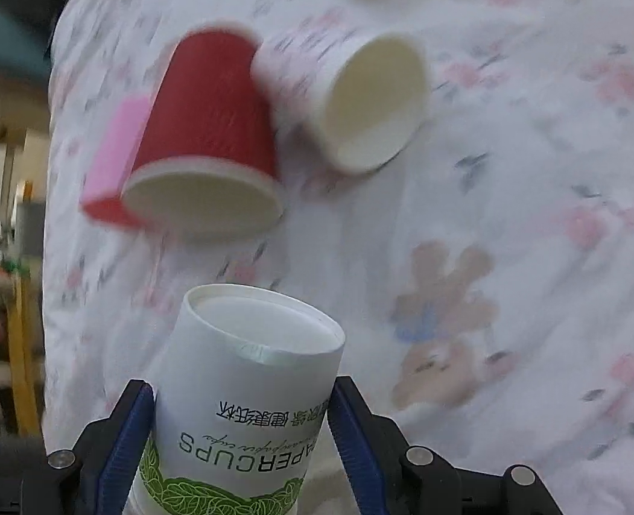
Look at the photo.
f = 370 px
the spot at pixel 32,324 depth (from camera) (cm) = 121.3
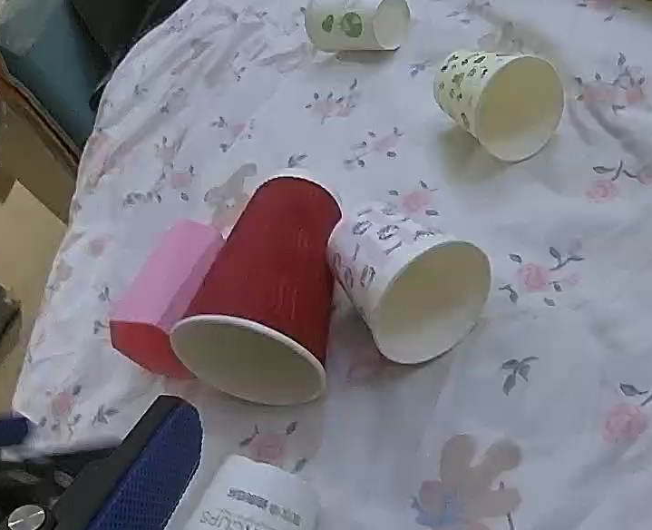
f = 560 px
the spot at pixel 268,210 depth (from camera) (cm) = 32.7
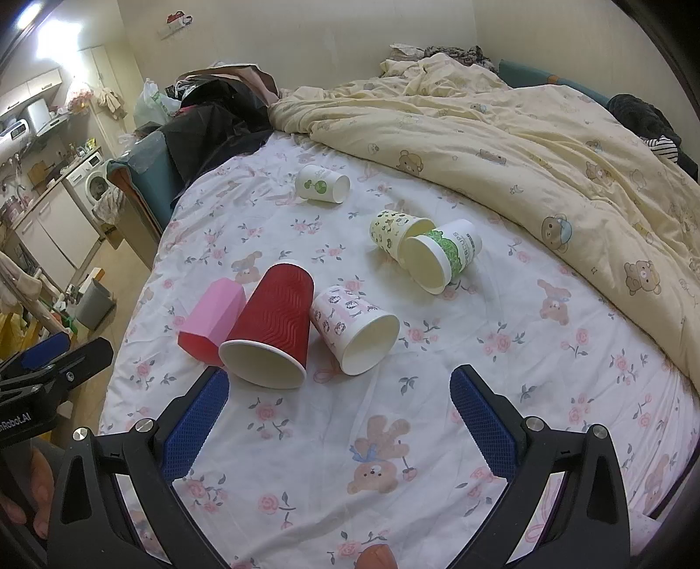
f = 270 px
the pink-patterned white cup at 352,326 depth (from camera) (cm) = 22.7
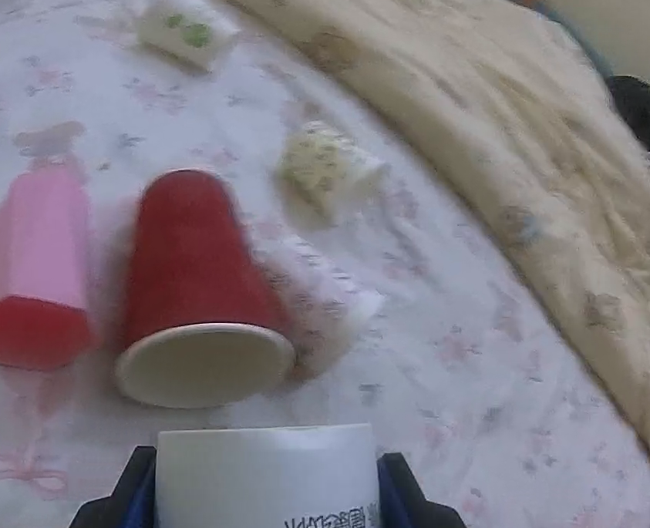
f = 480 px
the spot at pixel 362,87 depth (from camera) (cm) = 51.5
